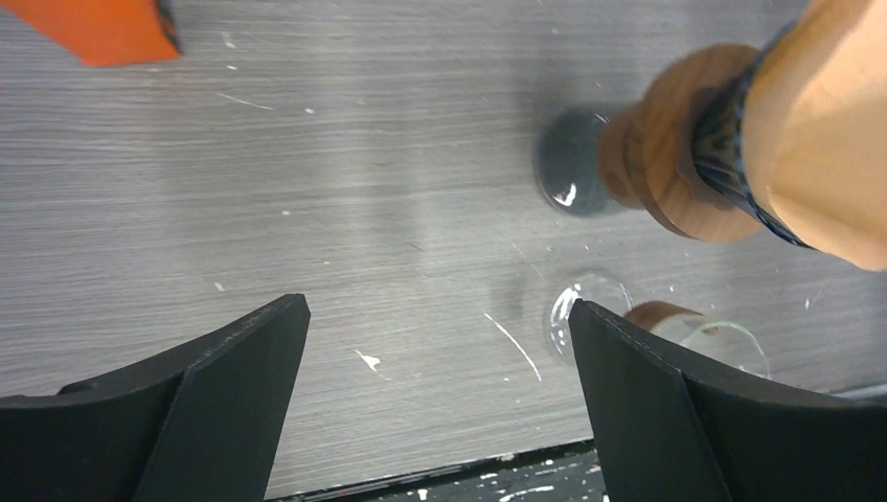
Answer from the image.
What is the remaining forward travel for the fingers to reach the orange box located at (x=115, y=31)?
Options: 0.603 m | 0.309 m | 0.159 m | 1.176 m
0.159 m
If I wanted my jaws lined up with the orange box, how far would I slide sideways?
Options: 0.170 m to the right | 0.170 m to the left
0.170 m to the left
